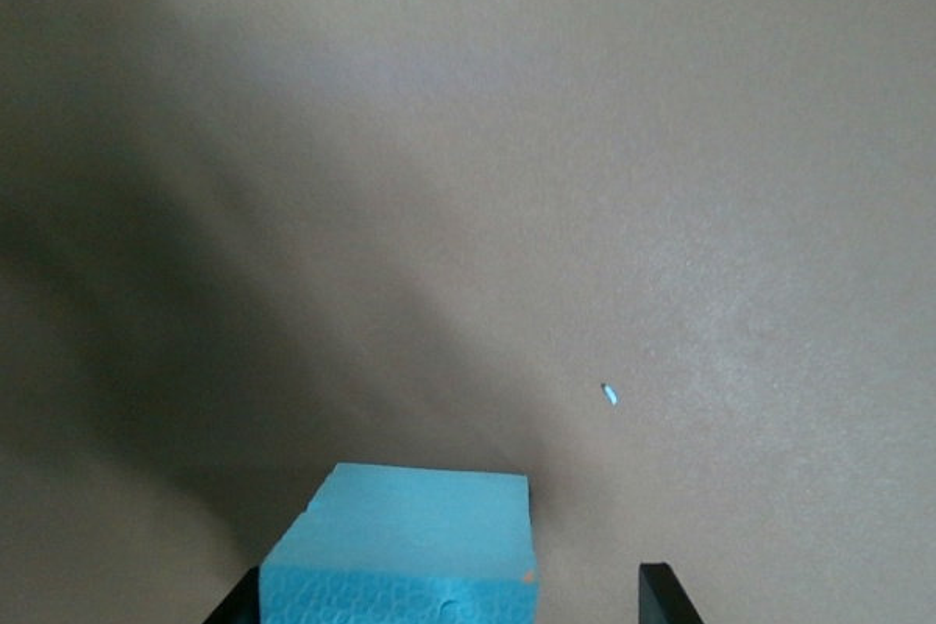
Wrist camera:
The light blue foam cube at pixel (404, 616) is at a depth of 12.1 cm.
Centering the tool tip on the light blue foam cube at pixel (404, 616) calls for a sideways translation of 0.9 cm left.
